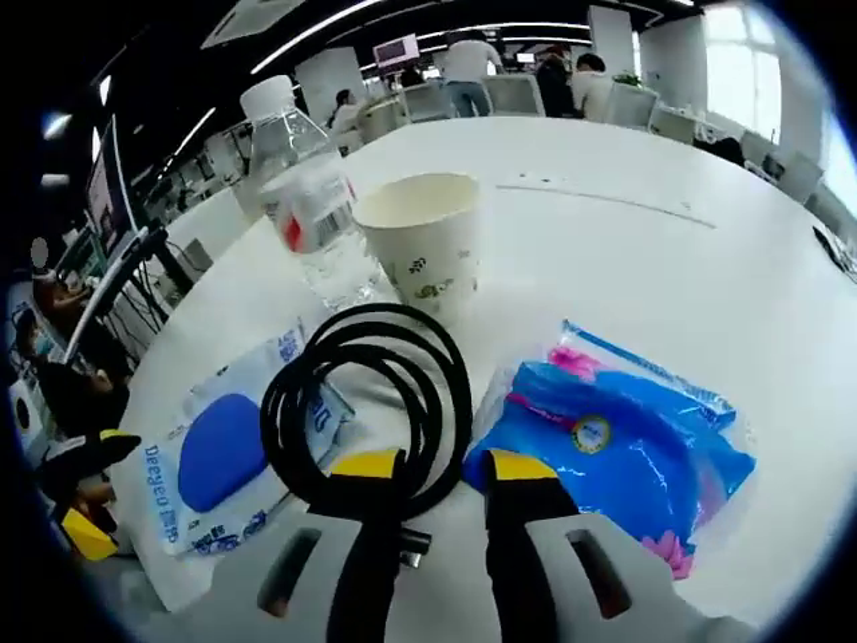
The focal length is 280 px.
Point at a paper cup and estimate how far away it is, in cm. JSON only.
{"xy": [411, 251], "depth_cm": 13.5}
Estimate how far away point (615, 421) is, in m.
0.103
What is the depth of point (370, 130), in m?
2.313
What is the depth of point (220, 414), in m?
0.149
